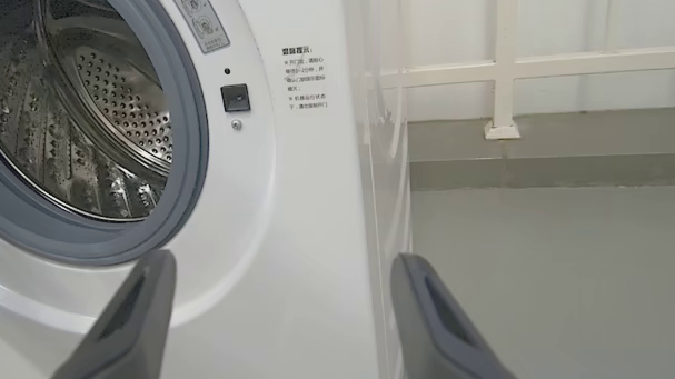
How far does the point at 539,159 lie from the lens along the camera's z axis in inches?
45.56

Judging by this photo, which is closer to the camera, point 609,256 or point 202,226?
point 202,226

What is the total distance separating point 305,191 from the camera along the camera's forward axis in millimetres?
422

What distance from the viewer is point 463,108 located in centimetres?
124.8

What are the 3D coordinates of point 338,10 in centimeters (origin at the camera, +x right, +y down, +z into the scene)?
(-0.1, -11.6, 35.5)

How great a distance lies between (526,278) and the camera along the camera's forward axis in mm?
930

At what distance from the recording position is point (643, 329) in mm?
804

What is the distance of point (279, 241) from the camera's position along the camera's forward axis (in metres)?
0.449

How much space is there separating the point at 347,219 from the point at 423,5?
0.822 meters

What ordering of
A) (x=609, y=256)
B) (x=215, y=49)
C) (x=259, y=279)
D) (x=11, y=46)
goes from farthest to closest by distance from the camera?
(x=609, y=256) → (x=11, y=46) → (x=259, y=279) → (x=215, y=49)

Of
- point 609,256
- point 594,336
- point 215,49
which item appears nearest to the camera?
point 215,49

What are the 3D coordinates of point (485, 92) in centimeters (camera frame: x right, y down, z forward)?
(30.9, -20.7, 122.0)

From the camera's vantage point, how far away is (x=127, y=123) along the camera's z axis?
79.4 centimetres

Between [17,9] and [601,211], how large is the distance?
104.3 cm

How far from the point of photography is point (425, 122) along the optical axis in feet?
4.253

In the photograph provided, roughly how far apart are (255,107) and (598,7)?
92.1cm

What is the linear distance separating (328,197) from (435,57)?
2.735 ft

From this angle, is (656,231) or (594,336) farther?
(656,231)

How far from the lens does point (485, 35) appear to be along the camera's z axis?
3.734 feet

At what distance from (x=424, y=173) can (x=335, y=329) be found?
0.731 m

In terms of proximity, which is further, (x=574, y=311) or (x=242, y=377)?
(x=574, y=311)

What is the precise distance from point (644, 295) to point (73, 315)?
798 mm

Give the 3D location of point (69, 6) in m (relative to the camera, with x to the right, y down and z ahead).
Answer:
(-0.367, -0.251, 0.699)
